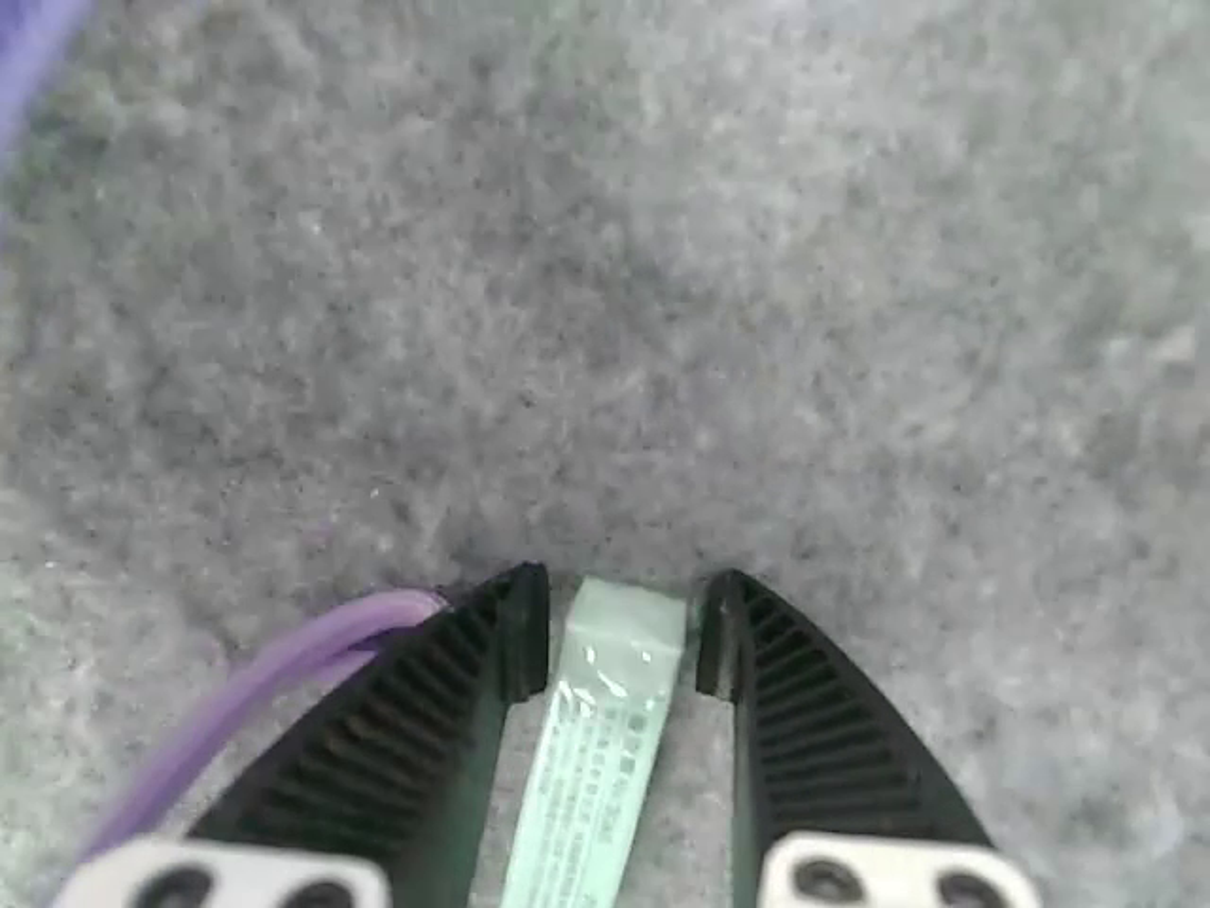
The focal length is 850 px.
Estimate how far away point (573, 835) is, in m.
0.120
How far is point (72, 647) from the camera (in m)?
0.133
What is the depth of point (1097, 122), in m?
0.100
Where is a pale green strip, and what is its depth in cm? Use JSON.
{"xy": [609, 712], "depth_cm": 11.4}
